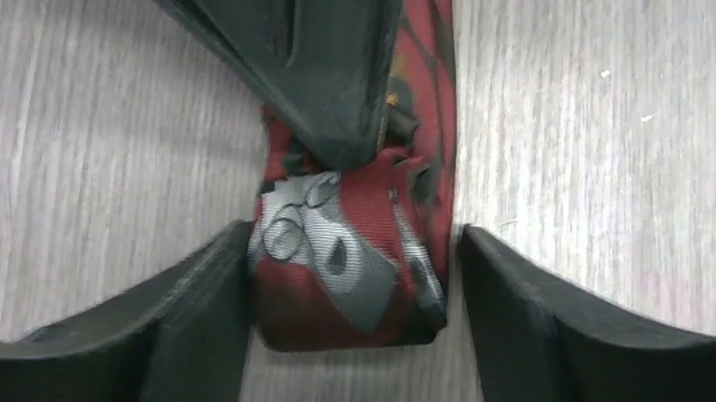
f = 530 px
What's the straight-line gap from fingertip to the small roll at pixel column 346, row 265? Tell me briefly.
I estimate 0.031m.

